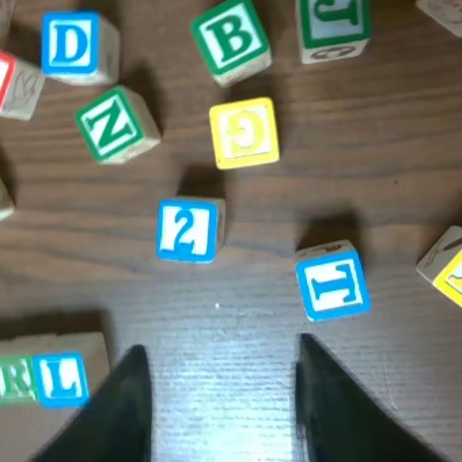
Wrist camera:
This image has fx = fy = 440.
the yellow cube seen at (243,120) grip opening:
2.9 centimetres
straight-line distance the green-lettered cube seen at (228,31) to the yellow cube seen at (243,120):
4.2 centimetres
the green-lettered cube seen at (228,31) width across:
2.9 centimetres
